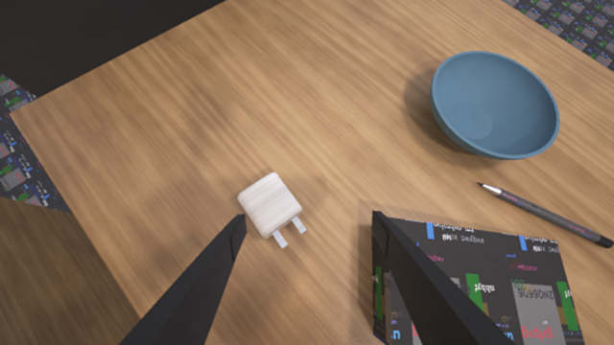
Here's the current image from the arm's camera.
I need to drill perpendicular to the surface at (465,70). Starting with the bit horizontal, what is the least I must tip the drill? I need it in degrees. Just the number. 42
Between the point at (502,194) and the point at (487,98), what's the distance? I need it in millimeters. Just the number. 127
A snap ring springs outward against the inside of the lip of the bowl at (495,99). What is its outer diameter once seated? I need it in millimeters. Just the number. 132
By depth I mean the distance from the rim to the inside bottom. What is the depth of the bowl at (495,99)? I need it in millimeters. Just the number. 40
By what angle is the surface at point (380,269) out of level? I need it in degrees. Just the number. 90
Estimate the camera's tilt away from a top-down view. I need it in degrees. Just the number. 21
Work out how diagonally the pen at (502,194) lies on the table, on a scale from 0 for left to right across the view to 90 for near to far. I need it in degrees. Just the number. 27
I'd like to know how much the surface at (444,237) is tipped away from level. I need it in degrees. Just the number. 13
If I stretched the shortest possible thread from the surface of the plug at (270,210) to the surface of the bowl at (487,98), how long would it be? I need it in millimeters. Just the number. 170
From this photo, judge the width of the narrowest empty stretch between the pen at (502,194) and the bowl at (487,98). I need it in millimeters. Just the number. 29
